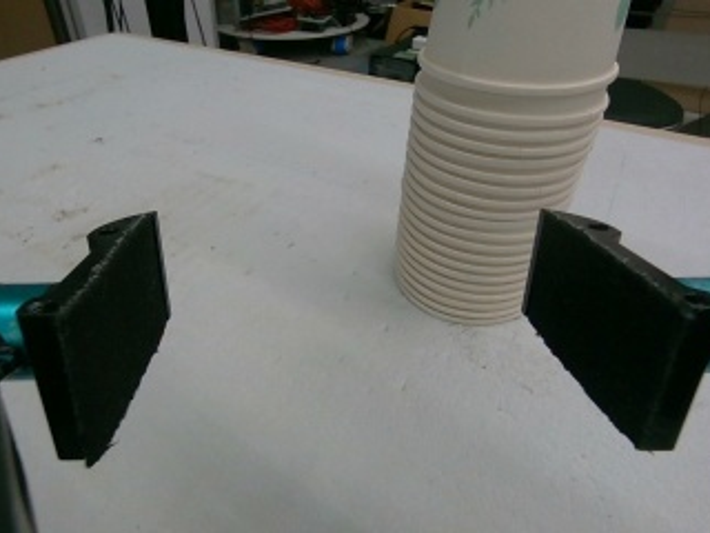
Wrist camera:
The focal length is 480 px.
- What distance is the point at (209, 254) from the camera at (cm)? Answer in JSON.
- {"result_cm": 26.2}
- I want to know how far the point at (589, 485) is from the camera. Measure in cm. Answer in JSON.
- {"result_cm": 17.2}
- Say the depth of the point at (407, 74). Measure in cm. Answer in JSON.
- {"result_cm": 159.4}
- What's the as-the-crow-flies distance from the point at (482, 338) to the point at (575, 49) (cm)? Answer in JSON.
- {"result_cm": 12.0}
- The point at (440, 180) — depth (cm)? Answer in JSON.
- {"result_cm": 19.5}
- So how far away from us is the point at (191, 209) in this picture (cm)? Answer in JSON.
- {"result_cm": 29.7}
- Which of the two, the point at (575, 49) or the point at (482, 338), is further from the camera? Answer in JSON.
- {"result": "point at (482, 338)"}
